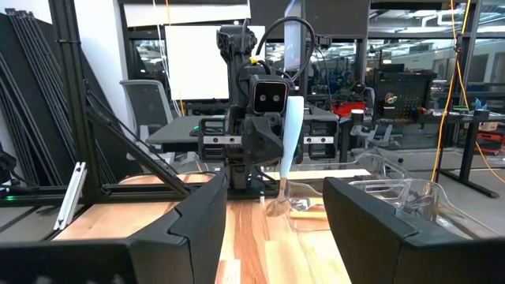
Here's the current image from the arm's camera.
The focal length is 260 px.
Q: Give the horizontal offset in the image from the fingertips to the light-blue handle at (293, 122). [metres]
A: Looks like 0.022 m right.
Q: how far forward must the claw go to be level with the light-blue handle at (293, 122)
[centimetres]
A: 12.4 cm or so.
